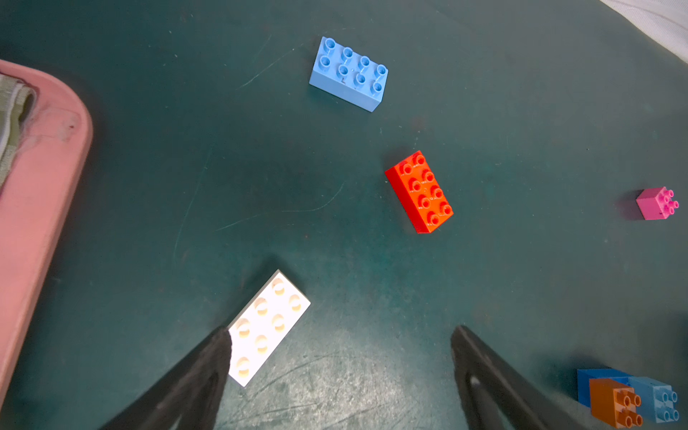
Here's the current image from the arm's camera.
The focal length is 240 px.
### Is the target, the white brick at pixel (267, 327), left or right of where the fingers are? Answer in a sentence.
Relative to my fingers, the white brick at pixel (267, 327) is on my left.

### Side of the long red brick at pixel (419, 191) with respect to the end effector: left or right? Answer in a sentence.
The side of the gripper that the long red brick at pixel (419, 191) is on is the right.

### Tell me whether the orange block at pixel (614, 402) sits left of the fingers.
no

### How far does the arm still need to advance before the fingertips are even with the long blue brick at pixel (348, 74)? Answer in a sentence.
Along the gripper's pointing direction, the long blue brick at pixel (348, 74) lies ahead of the fingertips by 16.3 cm.

